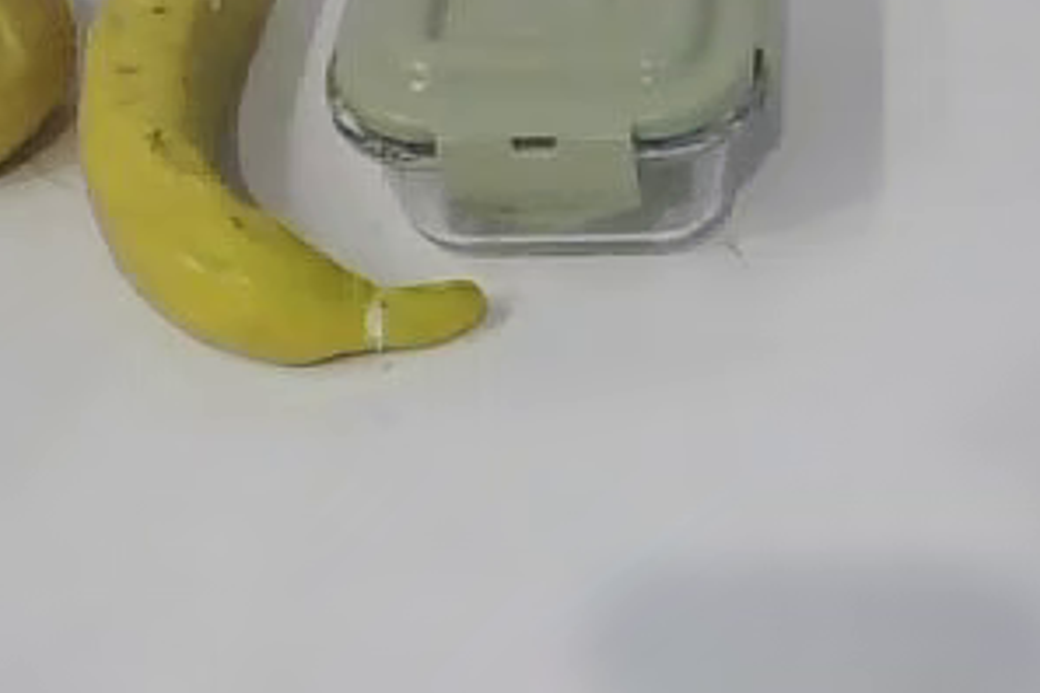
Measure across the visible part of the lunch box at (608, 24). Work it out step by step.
Actual size ≈ 10.7 cm
Edges: (337, 24), (782, 24)
Size in pixels = 782 - 337 = 445 px
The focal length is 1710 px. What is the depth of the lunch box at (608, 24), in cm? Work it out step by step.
Depth = focal length * actual size / size in pixels = 1710 * 10.7 / 445 = 41.1 cm
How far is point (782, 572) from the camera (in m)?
0.39
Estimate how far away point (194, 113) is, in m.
0.44
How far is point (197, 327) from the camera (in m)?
0.42
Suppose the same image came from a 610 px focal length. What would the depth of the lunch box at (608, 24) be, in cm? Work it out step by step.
Depth = focal length * actual size / size in pixels = 610 * 10.7 / 445 = 14.7 cm
